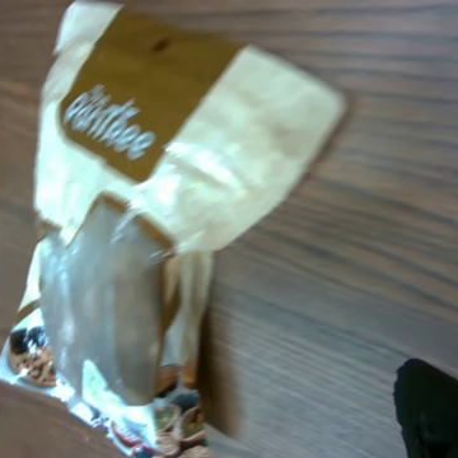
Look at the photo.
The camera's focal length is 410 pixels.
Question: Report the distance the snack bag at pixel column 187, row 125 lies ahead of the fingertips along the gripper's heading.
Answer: 7.9 cm

